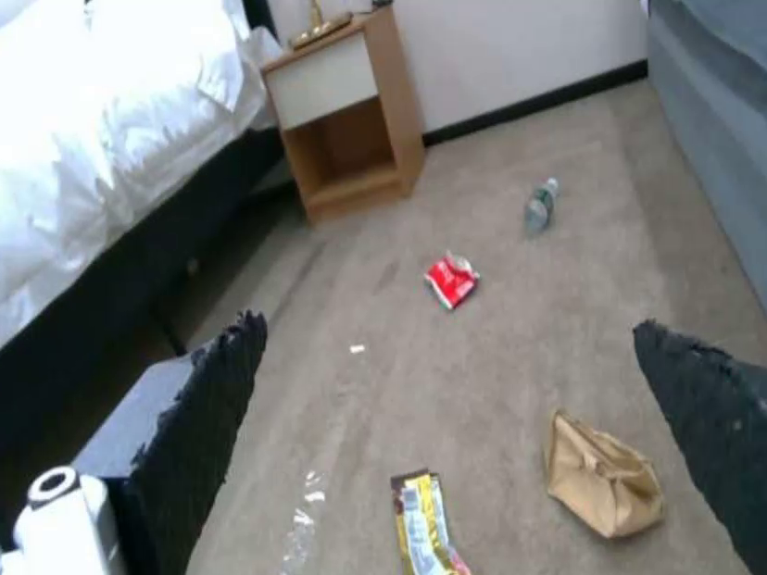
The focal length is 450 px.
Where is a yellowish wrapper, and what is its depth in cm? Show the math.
Location: (430, 534)
Endpoints: (399, 544), (447, 527)
Size in the image = √((447 − 399)² + (544 − 527)²) = 51 px
Physical size ≈ 7.1 cm
Depth = focal length × physical size / size in the image = 450 × 7.1 / 51 = 62.6 cm
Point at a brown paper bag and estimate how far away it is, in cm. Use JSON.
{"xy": [604, 475], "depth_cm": 56.2}
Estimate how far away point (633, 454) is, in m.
0.57
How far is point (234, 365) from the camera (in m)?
0.10
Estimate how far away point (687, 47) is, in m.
0.94
